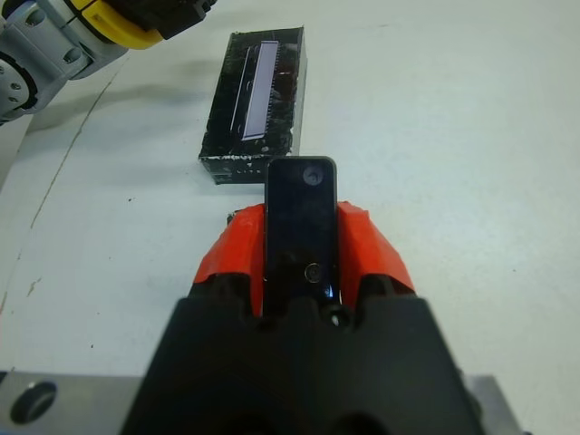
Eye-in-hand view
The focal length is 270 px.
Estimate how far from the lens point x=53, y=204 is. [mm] Approx. 184 mm.
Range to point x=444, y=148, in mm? Approx. 162 mm.
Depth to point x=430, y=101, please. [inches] Approx. 7.0 in.
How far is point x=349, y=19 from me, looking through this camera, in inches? Approx. 8.8 in.
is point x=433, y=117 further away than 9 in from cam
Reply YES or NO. NO.
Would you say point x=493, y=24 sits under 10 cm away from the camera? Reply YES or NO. NO.
